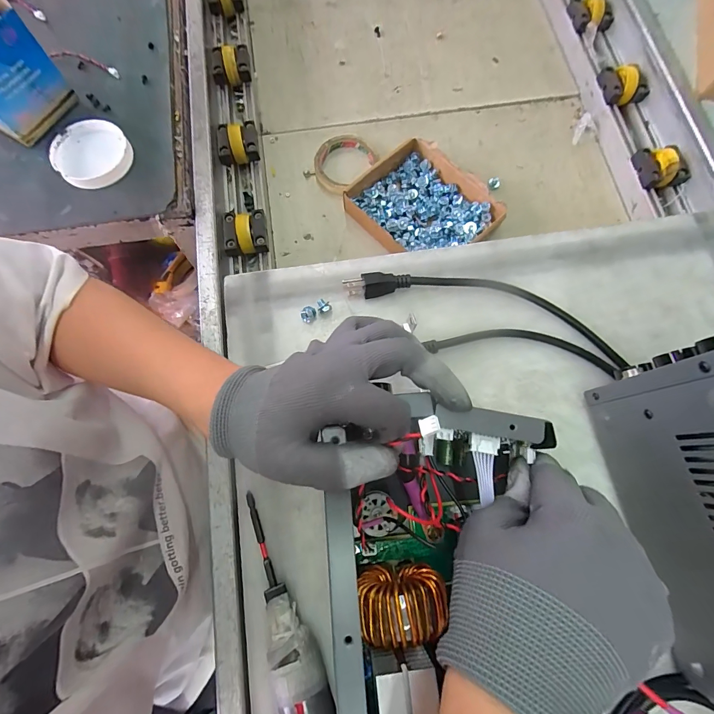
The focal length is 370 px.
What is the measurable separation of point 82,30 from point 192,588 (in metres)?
0.742

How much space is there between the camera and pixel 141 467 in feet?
1.079

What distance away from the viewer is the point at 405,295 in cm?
41.3

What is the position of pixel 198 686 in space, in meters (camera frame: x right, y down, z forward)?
(-0.164, 0.343, 0.386)

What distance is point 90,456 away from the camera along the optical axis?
291 mm

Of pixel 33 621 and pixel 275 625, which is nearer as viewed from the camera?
pixel 33 621

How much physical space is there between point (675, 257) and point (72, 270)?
2.001 feet

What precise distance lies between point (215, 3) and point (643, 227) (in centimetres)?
69.1

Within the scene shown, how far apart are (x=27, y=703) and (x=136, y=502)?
0.121 metres

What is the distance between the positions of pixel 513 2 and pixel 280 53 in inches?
16.46

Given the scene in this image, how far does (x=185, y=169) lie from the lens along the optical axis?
45.9 cm

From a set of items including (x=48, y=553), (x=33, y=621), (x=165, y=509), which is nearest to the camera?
(x=33, y=621)

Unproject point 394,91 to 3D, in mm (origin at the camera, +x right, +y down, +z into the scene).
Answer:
(60, -422, 589)

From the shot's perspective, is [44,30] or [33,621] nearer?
[33,621]

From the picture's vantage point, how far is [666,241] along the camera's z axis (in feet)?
1.401

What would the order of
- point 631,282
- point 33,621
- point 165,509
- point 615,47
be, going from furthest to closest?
1. point 615,47
2. point 631,282
3. point 165,509
4. point 33,621

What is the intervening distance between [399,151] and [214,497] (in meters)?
0.498

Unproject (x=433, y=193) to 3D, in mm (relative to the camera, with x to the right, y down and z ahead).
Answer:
(108, -230, 524)

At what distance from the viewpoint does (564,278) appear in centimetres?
42.1

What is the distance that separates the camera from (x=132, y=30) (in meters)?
0.513

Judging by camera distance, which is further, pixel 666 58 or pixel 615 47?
pixel 615 47

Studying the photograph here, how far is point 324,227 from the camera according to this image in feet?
1.721

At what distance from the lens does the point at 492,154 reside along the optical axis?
0.561 m
